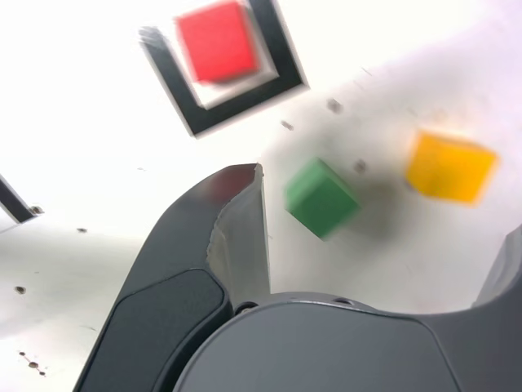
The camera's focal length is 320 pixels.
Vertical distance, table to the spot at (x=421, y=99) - 0.000 metres.
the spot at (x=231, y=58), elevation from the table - 0.040 metres.
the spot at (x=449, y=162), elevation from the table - 0.038 metres.
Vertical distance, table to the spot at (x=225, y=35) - 0.040 metres.
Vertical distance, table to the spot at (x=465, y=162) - 0.039 metres.
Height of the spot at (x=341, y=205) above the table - 0.040 metres.
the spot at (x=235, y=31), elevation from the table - 0.039 metres.
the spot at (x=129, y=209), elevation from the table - 0.000 metres.
